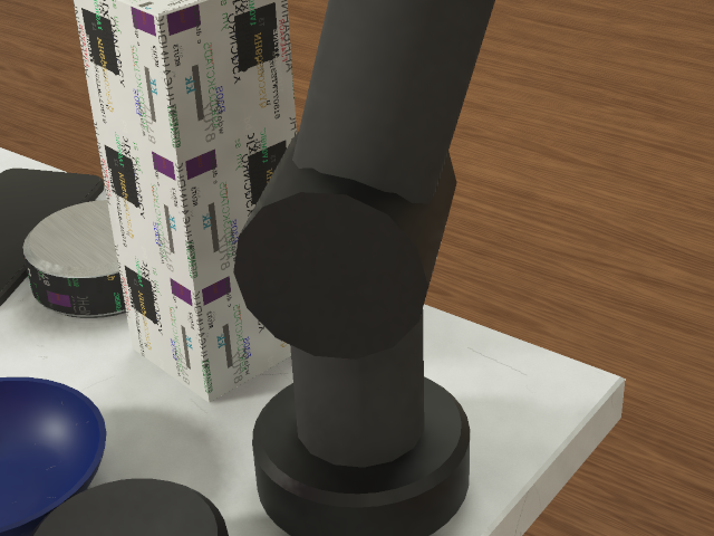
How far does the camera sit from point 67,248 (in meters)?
0.69

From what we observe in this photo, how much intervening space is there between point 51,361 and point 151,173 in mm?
148

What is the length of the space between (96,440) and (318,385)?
4.86 inches

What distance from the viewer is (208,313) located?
1.963 ft

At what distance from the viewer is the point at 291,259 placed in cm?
45.9

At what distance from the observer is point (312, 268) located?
46.0cm

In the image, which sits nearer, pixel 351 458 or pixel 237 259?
pixel 237 259

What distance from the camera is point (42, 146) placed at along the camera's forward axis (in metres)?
2.68

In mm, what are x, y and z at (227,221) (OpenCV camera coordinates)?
(-63, -22, 584)

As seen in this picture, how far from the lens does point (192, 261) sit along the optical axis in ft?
1.90

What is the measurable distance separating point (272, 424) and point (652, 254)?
1.76 meters

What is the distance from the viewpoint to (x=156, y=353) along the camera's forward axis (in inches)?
25.44

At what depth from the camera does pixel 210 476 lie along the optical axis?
57.7cm

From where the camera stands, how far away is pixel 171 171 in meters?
0.56

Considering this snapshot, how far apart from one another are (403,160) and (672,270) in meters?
1.80

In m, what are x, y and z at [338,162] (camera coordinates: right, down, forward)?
(-0.007, -0.039, 0.449)

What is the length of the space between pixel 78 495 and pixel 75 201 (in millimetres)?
319

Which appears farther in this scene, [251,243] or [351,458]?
[351,458]

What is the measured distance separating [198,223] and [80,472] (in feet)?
0.42

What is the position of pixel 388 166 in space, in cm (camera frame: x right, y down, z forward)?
(1.2, -3.7, 44.5)
